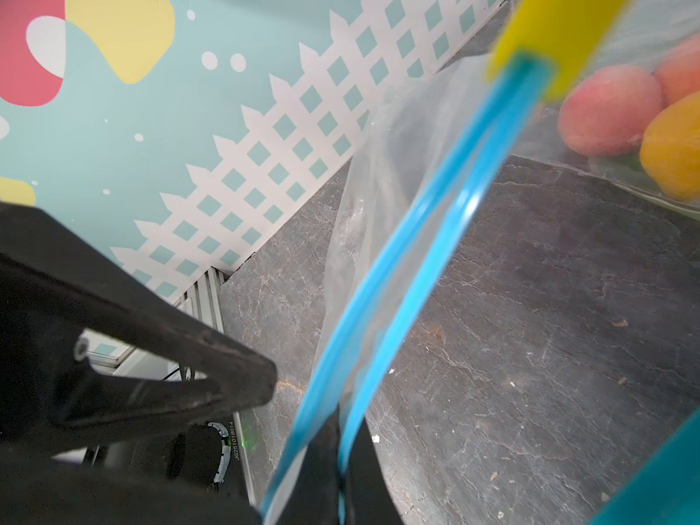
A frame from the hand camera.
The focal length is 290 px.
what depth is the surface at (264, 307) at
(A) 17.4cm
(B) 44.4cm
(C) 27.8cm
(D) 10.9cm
(B)
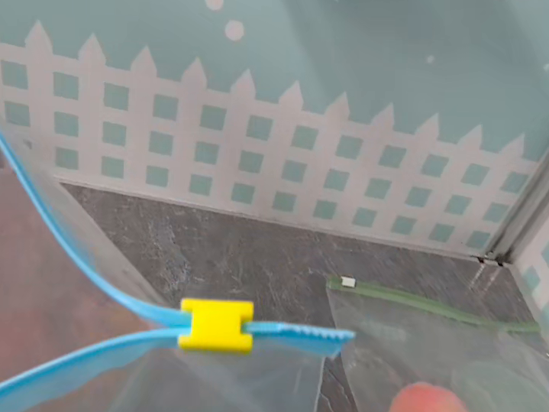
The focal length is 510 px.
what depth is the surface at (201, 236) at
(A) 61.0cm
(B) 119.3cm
(A)
